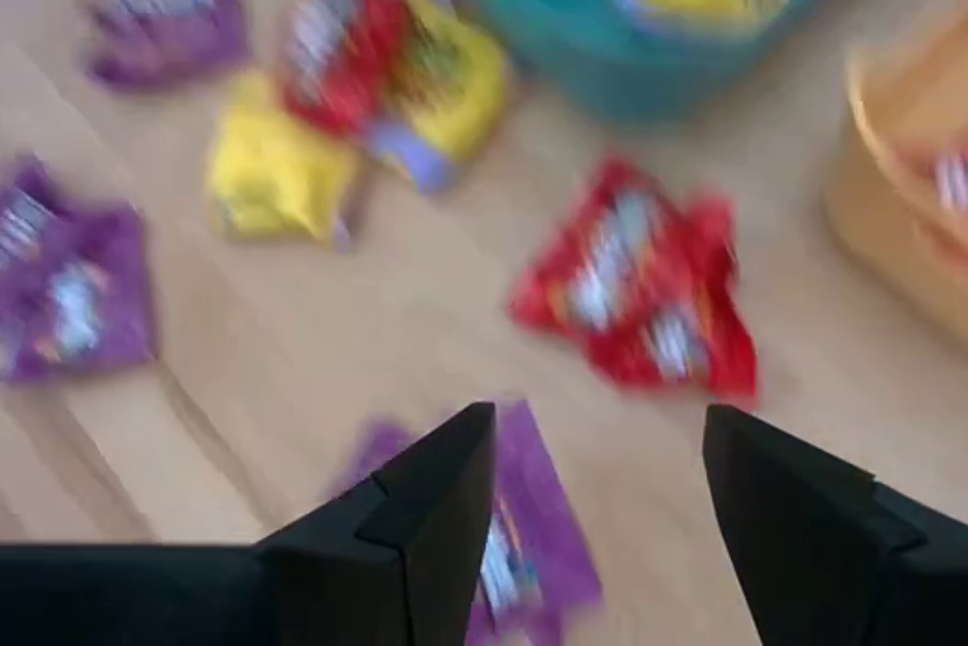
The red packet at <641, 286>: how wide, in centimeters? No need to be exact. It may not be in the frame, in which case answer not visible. About 7 cm.
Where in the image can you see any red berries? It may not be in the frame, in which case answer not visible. not visible
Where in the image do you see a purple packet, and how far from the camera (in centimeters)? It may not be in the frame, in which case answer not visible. <507, 547>, 22 cm
